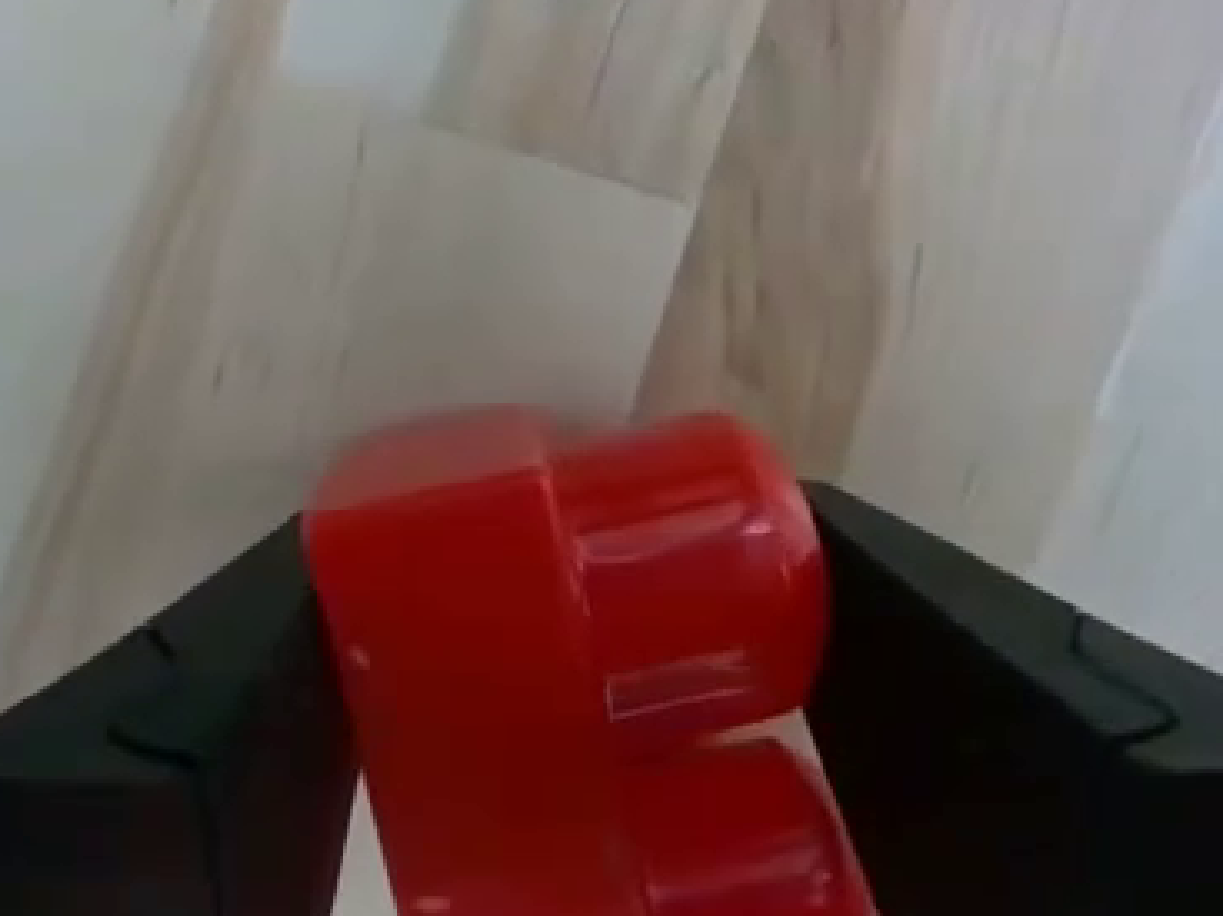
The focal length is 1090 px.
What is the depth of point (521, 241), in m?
0.105
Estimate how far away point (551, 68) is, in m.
0.103
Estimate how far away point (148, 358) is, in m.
0.107
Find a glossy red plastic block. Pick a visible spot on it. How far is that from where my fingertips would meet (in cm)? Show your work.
Where the fingertips would meet: pixel (605, 544), depth ≈ 10.9 cm
Glossy red plastic block: pixel (588, 634), depth ≈ 8.4 cm
Forward = object depth − fingertip depth = 8.4 − 10.9 = -2.5 cm
Right of the fingertips ≈ -0.4 cm
Down from the fingertips ≈ 0.3 cm
Straight-line distance = √(forward² + right² + down²) = √((-2.5)² + (-0.4)² + 0.3²) = 2.5 cm
